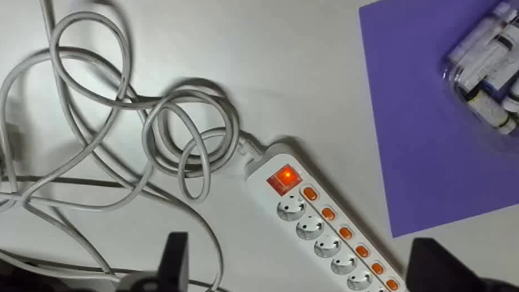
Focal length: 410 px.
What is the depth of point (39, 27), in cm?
45.7
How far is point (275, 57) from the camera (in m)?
0.482
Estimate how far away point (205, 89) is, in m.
0.498
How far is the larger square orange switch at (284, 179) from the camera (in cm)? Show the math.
True size ≈ 3.5 cm
Opposite edges: (274, 188), (295, 171)
Size in the image = √((295 - 274)² + (188 - 171)²) = 27 px
Distance from the camera = focal length · true size / size in the image = 410 · 3.5 / 27 = 53.1 cm
